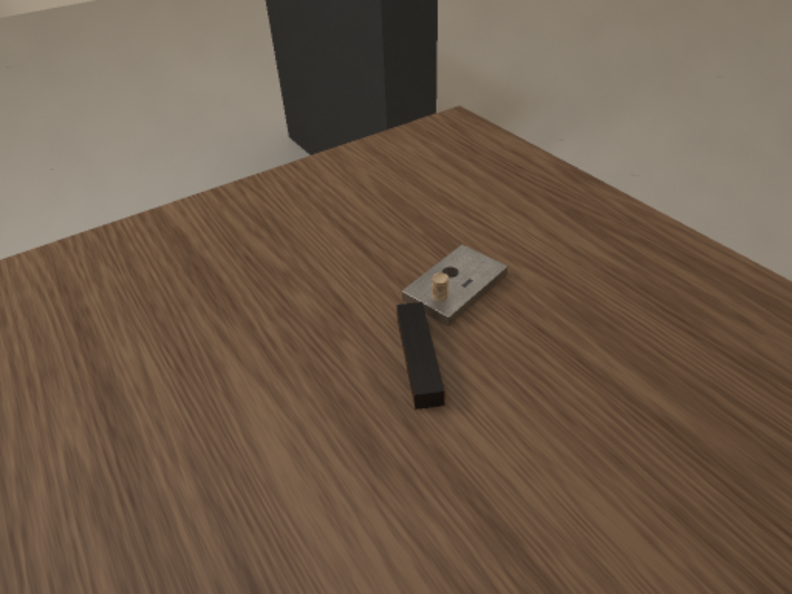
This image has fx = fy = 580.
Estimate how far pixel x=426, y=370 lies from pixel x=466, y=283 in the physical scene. roughly 14.2 centimeters
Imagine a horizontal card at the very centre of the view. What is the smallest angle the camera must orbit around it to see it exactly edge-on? roughly 42 degrees
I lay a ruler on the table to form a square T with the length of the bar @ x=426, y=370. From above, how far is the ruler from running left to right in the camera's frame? roughly 6 degrees
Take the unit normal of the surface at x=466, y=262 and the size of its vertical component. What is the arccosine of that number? roughly 1 degree
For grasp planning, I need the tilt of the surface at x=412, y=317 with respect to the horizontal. roughly 0 degrees
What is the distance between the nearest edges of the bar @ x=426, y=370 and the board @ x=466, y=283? roughly 0.5 centimeters
